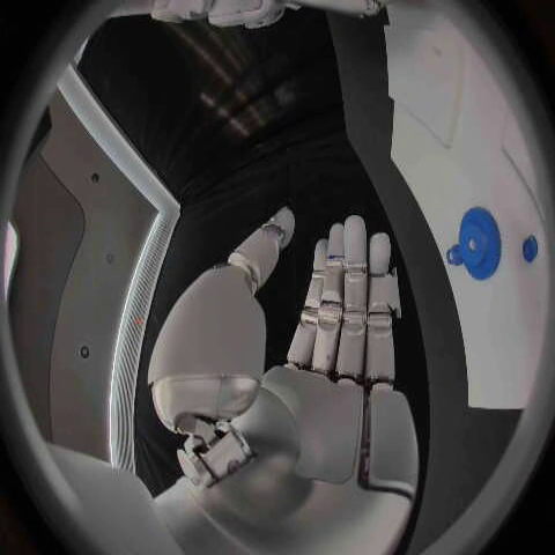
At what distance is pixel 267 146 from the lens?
1.104 meters

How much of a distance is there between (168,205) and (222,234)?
915 millimetres

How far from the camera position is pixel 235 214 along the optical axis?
3.619 ft

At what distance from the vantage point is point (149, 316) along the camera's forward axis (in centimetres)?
123.9

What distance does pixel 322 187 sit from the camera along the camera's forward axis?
855 millimetres

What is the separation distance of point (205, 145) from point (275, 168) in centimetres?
63.6

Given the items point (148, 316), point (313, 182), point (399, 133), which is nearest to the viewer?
point (399, 133)

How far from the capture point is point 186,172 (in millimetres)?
1249

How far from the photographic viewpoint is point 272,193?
100.3cm

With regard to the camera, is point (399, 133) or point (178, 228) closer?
point (399, 133)

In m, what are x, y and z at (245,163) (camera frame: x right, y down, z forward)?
(-0.303, -0.796, 1.216)

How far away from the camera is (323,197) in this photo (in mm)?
832

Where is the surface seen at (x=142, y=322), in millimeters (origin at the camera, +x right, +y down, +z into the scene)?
(-1344, 340, 1173)

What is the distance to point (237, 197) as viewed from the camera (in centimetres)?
115.4

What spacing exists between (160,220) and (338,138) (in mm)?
1777

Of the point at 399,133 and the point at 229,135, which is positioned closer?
the point at 399,133

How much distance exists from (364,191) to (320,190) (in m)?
0.252

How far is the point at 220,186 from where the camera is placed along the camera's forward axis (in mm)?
1314

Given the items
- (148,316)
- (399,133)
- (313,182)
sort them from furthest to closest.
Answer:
1. (148,316)
2. (313,182)
3. (399,133)

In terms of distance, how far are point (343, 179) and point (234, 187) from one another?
86.9 cm

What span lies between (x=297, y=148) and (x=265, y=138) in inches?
11.08

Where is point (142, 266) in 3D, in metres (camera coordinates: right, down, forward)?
(-1.357, -0.095, 1.207)
